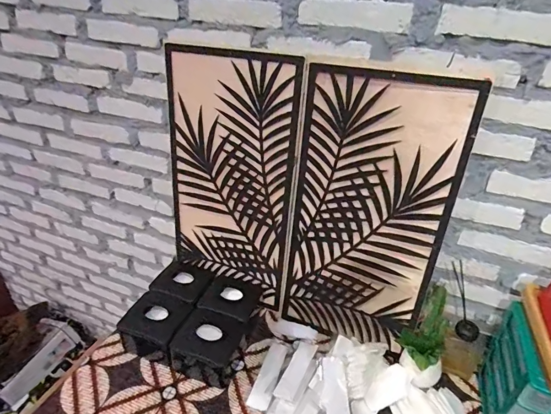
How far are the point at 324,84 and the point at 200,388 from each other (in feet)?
2.132

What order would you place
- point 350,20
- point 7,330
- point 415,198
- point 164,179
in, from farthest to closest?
point 7,330 → point 164,179 → point 415,198 → point 350,20

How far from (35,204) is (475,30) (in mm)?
1304

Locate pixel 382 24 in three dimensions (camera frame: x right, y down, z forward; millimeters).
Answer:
(175, -299, 594)

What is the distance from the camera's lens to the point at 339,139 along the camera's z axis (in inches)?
27.41

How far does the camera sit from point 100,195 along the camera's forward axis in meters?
1.106

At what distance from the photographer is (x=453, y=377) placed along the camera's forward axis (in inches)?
30.66

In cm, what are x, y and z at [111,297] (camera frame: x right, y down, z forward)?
(-62.3, 34.4, 138.0)

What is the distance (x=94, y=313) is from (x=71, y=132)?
0.841 metres

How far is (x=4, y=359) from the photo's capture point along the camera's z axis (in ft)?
4.344

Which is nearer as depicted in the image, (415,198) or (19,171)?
(415,198)

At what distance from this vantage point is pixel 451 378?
77.6 centimetres

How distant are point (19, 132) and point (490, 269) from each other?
1.329 metres

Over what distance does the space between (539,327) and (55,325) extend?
1.588m

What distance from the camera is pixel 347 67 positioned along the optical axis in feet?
2.096

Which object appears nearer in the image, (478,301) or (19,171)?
(478,301)

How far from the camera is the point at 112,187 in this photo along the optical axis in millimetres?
1057

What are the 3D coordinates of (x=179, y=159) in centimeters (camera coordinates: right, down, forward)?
(-22.8, -11.3, 85.6)

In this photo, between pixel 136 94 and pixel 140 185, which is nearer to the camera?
pixel 136 94

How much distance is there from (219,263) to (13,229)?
3.248 ft

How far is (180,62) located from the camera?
0.752m

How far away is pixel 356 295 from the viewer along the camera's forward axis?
81.0cm

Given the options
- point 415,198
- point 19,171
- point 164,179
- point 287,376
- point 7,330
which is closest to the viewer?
point 415,198
